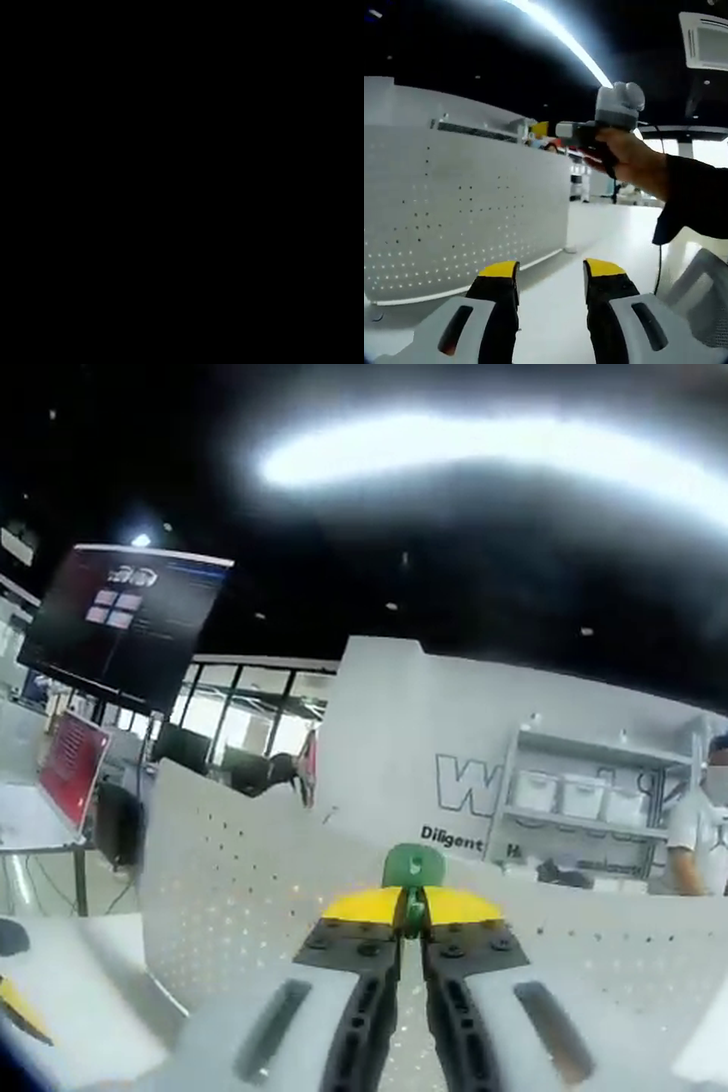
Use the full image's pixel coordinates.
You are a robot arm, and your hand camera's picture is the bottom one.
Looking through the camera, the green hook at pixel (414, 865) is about 12 cm away.
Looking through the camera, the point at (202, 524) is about 214 cm away.
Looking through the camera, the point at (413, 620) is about 271 cm away.
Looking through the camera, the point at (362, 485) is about 161 cm away.
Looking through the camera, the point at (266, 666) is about 442 cm away.
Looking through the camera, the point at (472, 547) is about 177 cm away.
